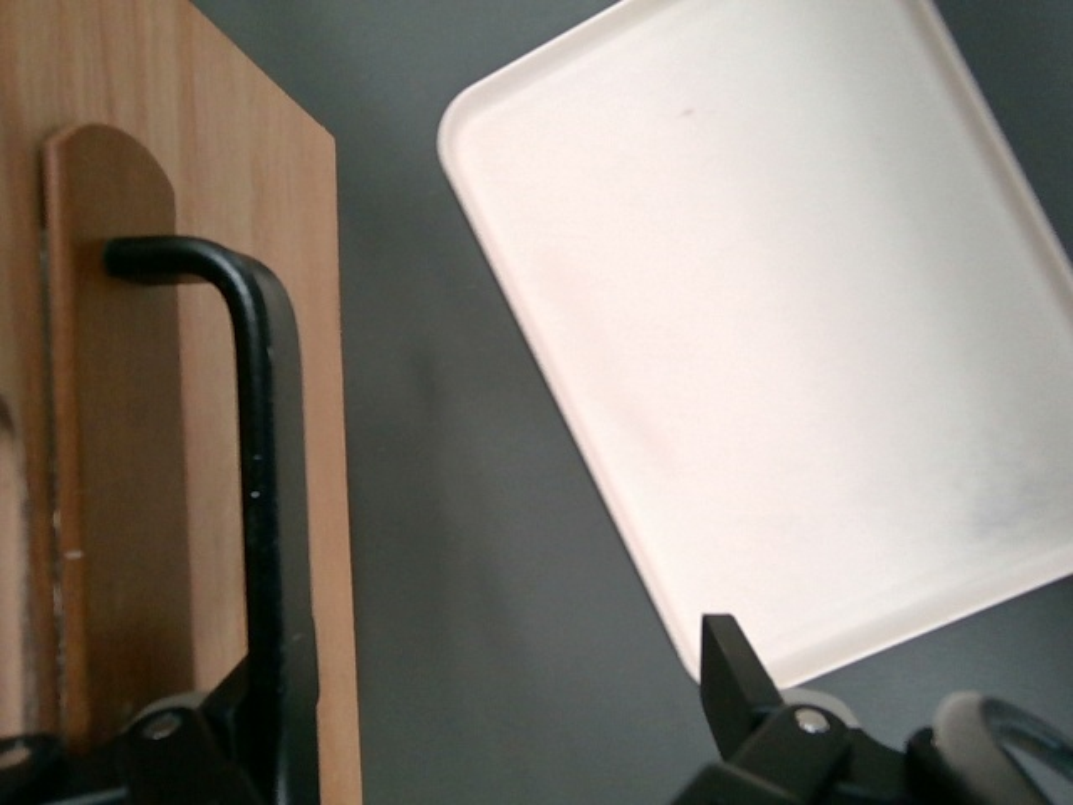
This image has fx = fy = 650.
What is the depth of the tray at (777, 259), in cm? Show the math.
Physical size ≈ 27.6 cm
Opposite edges: (567, 421), (1033, 196)
Size in pixels = √((1033 − 567)² + (421 − 196)²) = 517 px
Distance from the camera = focal length × physical size ÷ size in pixels = 650 × 27.6 ÷ 517 = 34.7 cm
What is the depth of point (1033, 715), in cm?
33.9
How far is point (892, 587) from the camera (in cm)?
35.2
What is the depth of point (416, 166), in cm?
37.9
